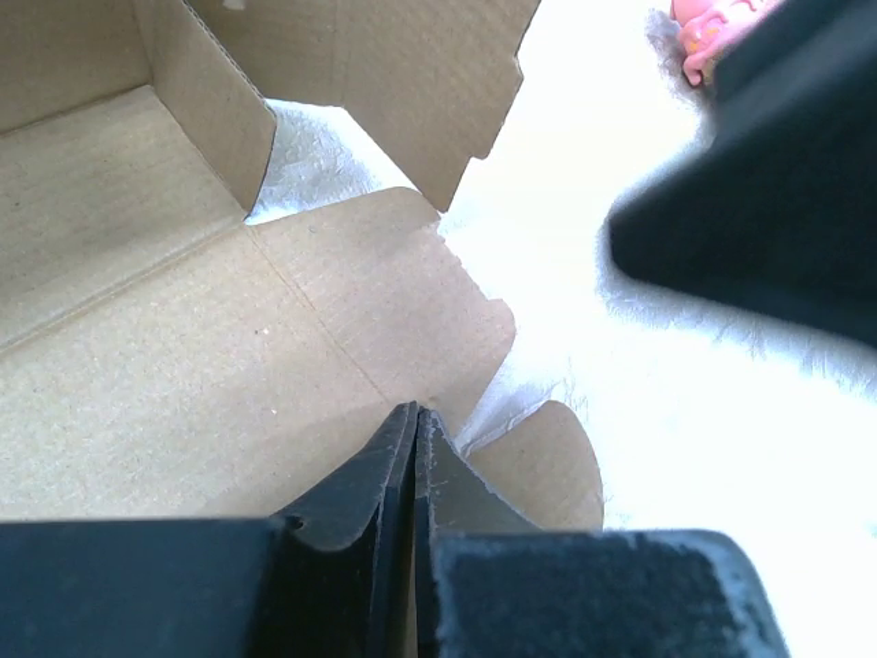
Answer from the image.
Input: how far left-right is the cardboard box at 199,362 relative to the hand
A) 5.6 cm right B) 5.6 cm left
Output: B
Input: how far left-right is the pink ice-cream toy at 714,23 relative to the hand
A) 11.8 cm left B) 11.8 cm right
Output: B
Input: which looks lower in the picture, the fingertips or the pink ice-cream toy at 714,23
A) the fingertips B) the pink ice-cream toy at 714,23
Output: A
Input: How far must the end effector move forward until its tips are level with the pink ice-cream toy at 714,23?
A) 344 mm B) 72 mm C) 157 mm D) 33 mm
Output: C
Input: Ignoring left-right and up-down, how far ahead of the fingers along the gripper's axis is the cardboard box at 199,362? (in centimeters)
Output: 0.6 cm.
